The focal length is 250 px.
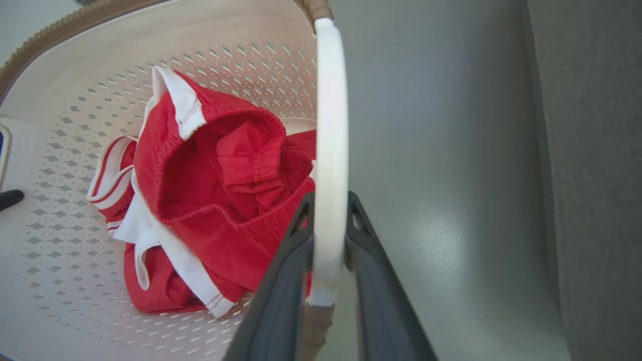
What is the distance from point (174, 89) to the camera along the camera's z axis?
0.173 meters

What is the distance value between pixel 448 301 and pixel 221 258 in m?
0.216

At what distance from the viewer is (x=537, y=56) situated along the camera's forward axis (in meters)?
0.210

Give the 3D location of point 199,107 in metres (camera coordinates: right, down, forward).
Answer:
(-0.084, -0.051, 0.169)

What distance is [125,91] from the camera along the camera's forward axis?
230 millimetres

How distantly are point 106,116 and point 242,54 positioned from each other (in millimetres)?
170

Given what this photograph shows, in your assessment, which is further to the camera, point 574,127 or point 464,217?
point 464,217

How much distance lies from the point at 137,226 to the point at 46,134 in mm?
118

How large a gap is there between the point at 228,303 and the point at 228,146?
0.395 ft

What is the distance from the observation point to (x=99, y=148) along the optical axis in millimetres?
253

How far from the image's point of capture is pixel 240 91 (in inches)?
9.11

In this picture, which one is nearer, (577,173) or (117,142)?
(577,173)

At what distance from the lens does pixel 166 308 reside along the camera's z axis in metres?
0.200

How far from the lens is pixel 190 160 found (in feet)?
0.631

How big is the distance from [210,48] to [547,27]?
0.278 meters

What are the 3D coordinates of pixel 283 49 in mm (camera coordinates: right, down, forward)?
(-26, -94, 175)

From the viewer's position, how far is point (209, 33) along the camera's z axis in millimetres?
176

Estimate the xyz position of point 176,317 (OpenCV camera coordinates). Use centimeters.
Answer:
(-11.7, 11.2, 19.6)

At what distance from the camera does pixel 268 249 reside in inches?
6.84

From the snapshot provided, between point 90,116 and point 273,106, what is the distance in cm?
18.3
